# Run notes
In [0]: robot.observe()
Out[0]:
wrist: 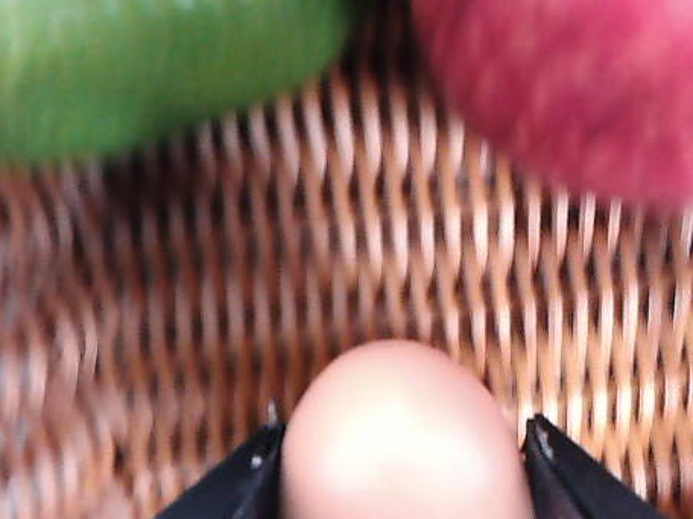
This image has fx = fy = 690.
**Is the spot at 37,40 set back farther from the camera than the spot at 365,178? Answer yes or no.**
no

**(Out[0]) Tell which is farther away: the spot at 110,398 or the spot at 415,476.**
the spot at 110,398

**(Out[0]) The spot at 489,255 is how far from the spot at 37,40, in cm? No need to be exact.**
9cm

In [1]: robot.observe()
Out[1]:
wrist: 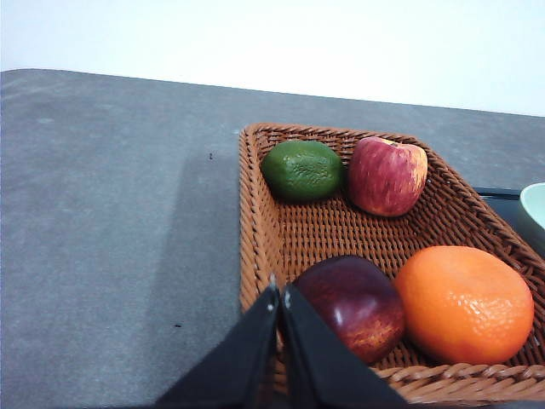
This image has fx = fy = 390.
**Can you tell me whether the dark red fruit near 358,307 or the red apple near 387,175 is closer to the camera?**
the dark red fruit

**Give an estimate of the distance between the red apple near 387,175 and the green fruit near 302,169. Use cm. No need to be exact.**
7cm

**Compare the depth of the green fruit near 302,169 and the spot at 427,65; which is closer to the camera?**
the green fruit near 302,169

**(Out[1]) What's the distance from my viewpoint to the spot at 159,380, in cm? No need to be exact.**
22cm

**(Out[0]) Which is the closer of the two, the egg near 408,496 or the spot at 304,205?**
the egg near 408,496

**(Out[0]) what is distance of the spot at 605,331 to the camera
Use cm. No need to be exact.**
14cm

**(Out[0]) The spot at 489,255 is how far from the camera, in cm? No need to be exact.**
14cm

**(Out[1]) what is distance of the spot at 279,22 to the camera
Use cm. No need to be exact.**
65cm

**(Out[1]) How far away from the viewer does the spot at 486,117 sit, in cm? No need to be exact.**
76cm

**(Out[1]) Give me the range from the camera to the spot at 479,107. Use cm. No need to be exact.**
77cm

